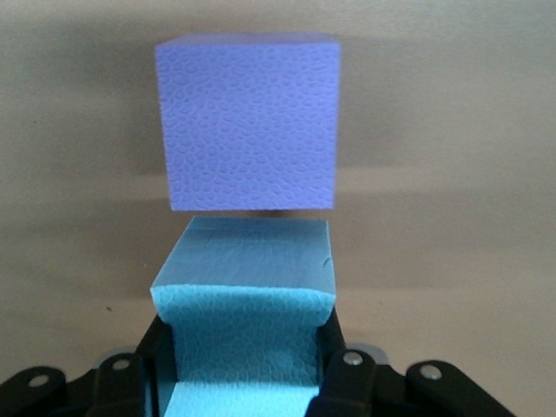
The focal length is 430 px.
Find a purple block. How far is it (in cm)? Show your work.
Location: (249, 99)
Opposite edges: (162, 121), (336, 121)
Apparent size = 336 − 162 = 174 px
Real size ≈ 5.7 cm
Depth = focal length × real size ÷ apparent size = 430 × 5.7 ÷ 174 = 14.1 cm
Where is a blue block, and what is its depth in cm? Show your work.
Location: (243, 290)
Opposite edges: (170, 324), (321, 324)
Apparent size = 321 − 170 = 151 px
Real size ≈ 5.0 cm
Depth = focal length × real size ÷ apparent size = 430 × 5.0 ÷ 151 = 14.2 cm
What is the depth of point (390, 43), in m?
0.192
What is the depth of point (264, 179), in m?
0.147
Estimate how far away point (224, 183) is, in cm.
14.8
